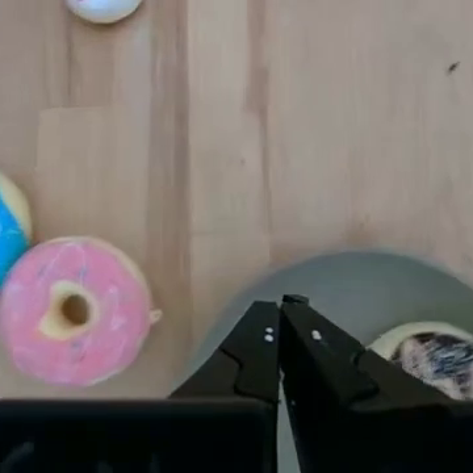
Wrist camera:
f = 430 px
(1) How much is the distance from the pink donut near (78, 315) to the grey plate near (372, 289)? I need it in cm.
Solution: About 16.9 cm.
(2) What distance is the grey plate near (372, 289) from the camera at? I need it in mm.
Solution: About 246 mm.
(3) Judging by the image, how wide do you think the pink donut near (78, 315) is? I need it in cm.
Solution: About 8.0 cm.
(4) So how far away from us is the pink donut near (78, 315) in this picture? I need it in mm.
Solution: About 239 mm.
